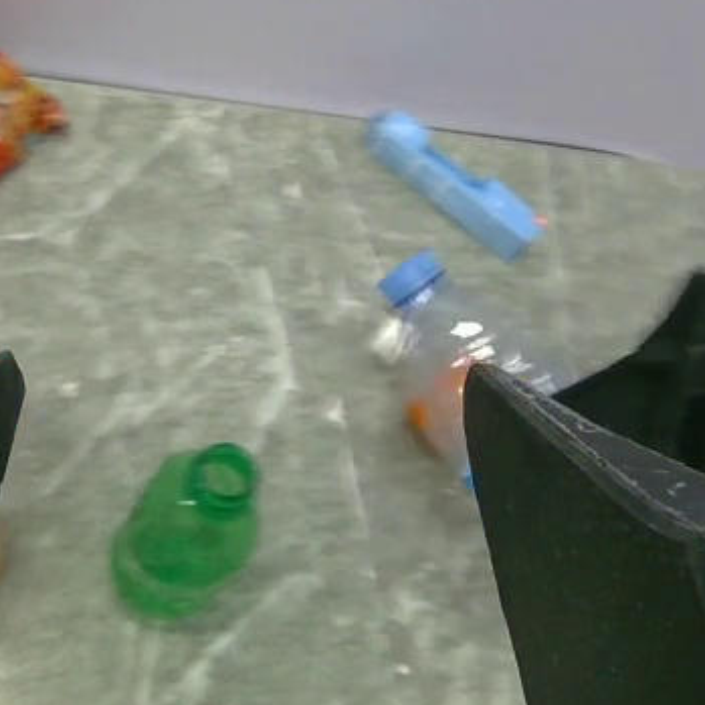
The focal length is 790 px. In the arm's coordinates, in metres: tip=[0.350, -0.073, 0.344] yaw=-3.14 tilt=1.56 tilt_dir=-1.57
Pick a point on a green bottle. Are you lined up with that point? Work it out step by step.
Green bottle: at (188, 536)
Going straight down, the gripper lands at: (50, 703)
Error right in the image ≈ 0.036 m
Error up in the image ≈ 0.046 m
Image right, in the arm's axes = (cos(yaw), sin(yaw)) = (cos(-3.14), sin(-3.14)) = (-1.000, -0.002)
Image up, in the arm's axes = (-sin(yaw), cos(yaw)) = (0.002, -1.000)
Move = error right * image right + error up * image up = 0.036 * (-1.000, -0.002) + 0.046 * (0.002, -1.000) = (-0.036, -0.046) m
Goal = tip + move = (0.350, -0.073) + (-0.036, -0.046) = (0.314, -0.119) m
Length of the move = sqrt((-0.036)^2 + (-0.046)^2) = 0.058 m
Lined up (within 0.02 m)? 0.058 >= 0.02, so no
